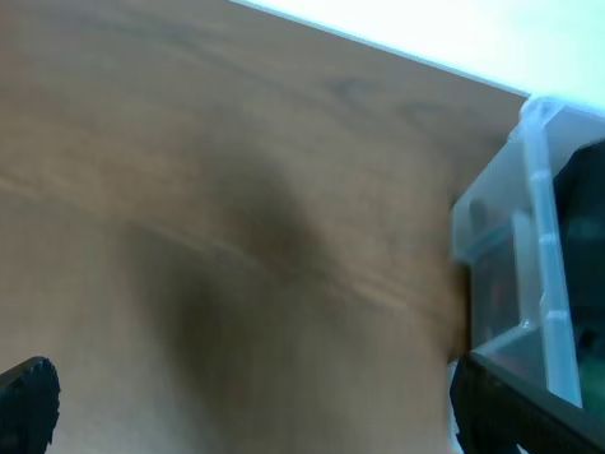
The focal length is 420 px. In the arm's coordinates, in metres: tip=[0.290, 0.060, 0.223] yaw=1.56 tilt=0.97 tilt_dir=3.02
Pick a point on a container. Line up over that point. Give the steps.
Container: at (505, 214)
Spot straight below the gripper: (193, 432)
Gap right in the image ~ 0.229 m
Gap up in the image ~ 0.150 m
Image right, in the arm's axes = (cos(yaw), sin(yaw)) = (cos(1.56), sin(1.56)) = (0.011, 1.000)
Image up, in the arm's axes = (-sin(yaw), cos(yaw)) = (-1.000, 0.011)
Move = gap right * image right + gap up * image up = 0.229 * (0.011, 1.000) + 0.150 * (-1.000, 0.011) = (-0.147, 0.231) m
Target = tip + move = (0.290, 0.060) + (-0.147, 0.231) = (0.143, 0.291) m
Distance to move = sqrt((-0.147)**2 + 0.231**2) = 0.274 m
Already lined up (within 0.02 m)? 0.274 >= 0.02, so no
